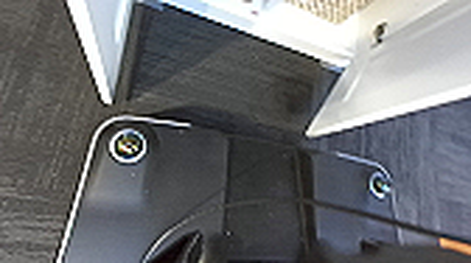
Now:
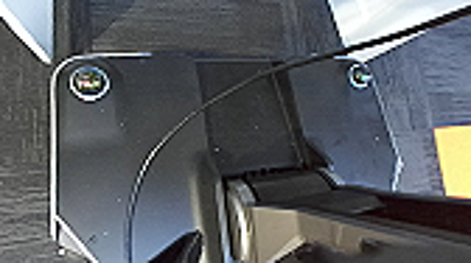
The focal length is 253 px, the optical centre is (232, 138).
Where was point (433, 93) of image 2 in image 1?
[444, 199]
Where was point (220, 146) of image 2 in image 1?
[231, 230]
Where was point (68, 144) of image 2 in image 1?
[91, 202]
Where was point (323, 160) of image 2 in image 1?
out of view
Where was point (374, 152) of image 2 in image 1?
out of view
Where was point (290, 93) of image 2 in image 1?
[310, 188]
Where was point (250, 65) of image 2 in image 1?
[277, 149]
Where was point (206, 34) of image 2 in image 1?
[239, 100]
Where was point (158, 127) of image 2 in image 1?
[179, 201]
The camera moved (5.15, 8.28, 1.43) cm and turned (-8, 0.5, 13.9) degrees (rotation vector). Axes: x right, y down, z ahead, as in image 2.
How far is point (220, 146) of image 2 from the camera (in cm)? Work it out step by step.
Match in image 1: (231, 230)
Lens distortion: small
Without the rotation = (231, 230) rotated by (8, -0.5, -13.9) degrees = (246, 190)
Parallax in y = 190 - 146 = 44 px
Pixels from centre = 190 - 138 = 52 px
Depth = (focal length · move down - pixels from centre · move ahead) / parallax = (253 · 8.28 - 52 · 1.43) / 44 = (2094.84 - 74.36) / 44 = 2020.48 / 44 = 45.9 cm
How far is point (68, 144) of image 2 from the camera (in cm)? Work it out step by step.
Match in image 1: (91, 202)
Lens distortion: small
Without the rotation = (91, 202) rotated by (8, -0.5, -13.9) degrees = (108, 197)
Parallax in y = 197 - 144 = 53 px
Pixels from centre = 197 - 138 = 59 px
Depth = (focal length · move down - pixels from centre · move ahead) / parallax = (253 · 8.28 - 59 · 1.43) / 53 = (2094.84 - 84.37) / 53 = 2010.47 / 53 = 37.9 cm
